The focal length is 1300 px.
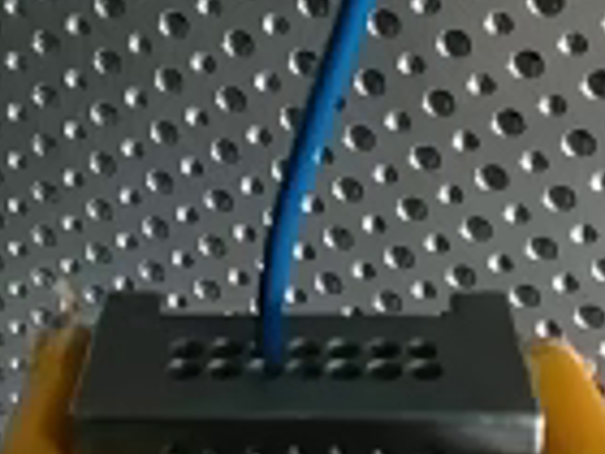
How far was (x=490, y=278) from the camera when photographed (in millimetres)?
401

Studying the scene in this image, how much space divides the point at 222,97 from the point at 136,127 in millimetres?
33

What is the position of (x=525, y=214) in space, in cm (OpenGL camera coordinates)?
(6.6, 0.4, -38.6)

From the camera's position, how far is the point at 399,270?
409 millimetres

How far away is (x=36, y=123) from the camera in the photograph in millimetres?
416

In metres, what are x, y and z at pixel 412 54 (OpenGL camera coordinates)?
(0.031, 0.048, -0.359)

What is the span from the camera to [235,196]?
1.348 ft

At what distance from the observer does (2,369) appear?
1.651ft

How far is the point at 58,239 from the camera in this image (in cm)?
44.8

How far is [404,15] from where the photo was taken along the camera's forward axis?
0.351 metres

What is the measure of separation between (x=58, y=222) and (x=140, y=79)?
0.244ft

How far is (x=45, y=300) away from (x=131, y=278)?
1.60 inches

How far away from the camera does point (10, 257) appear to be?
46.1 centimetres

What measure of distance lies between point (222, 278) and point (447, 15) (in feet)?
0.437

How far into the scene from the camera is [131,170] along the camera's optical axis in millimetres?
417

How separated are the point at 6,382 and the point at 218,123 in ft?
0.562

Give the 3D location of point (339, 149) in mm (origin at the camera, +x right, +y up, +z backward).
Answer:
(11, 23, -386)
